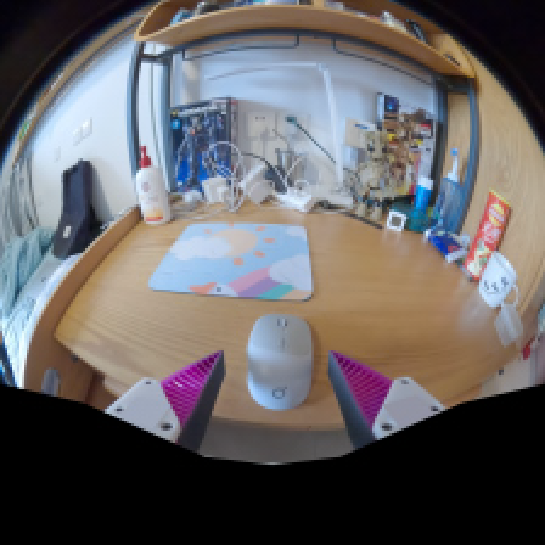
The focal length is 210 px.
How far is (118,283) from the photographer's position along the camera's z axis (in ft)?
1.001

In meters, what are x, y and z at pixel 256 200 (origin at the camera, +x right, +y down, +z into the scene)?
(-0.042, -0.181, 0.522)

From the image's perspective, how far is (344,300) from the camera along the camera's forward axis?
28.6cm

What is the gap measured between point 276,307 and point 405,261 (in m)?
0.277

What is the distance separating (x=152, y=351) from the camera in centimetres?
21.5

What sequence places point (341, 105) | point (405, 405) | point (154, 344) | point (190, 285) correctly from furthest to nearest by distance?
point (341, 105) → point (190, 285) → point (154, 344) → point (405, 405)

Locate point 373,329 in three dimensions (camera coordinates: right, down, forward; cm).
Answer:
(12.9, 7.4, 24.5)

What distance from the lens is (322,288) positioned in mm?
305

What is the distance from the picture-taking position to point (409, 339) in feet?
0.748

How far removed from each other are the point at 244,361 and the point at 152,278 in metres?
0.217

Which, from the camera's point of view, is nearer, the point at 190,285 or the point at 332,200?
the point at 190,285

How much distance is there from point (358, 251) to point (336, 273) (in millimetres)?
89

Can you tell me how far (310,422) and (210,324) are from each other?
164 mm

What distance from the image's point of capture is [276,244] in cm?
39.1

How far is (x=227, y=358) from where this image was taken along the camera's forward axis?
8.57 inches

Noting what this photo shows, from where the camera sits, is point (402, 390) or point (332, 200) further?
point (332, 200)

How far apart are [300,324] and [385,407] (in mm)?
154

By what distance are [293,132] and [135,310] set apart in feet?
1.929

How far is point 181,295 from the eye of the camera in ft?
0.950

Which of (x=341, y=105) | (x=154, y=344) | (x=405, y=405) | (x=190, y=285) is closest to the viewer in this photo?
(x=405, y=405)

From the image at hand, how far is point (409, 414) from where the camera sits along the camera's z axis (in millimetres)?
60

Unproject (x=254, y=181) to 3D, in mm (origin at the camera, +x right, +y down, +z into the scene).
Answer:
(-46, -221, 487)
